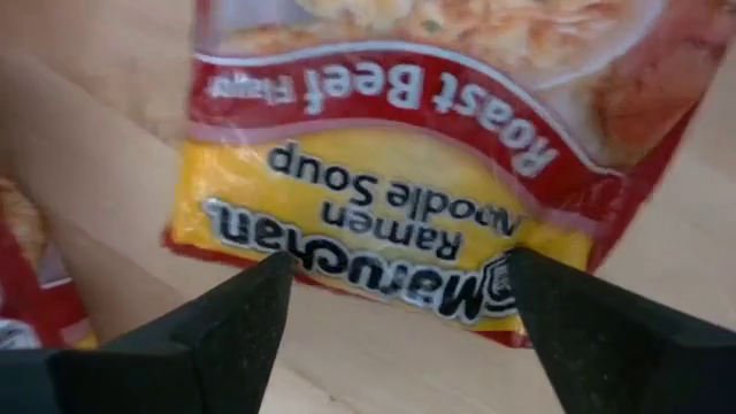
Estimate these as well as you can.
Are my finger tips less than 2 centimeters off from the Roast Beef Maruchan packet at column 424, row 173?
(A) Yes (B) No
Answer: B
